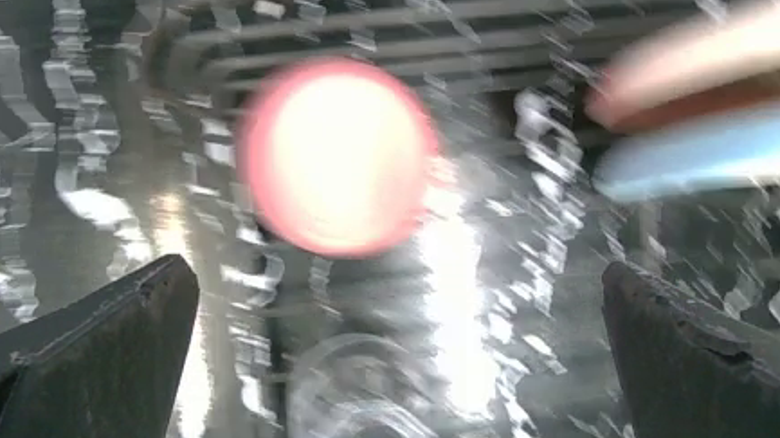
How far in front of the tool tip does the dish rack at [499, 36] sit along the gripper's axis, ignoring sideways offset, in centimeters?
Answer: About 19.7 centimeters along the axis.
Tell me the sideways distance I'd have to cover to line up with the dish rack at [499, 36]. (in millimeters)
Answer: I'd say 44 millimeters to the right.
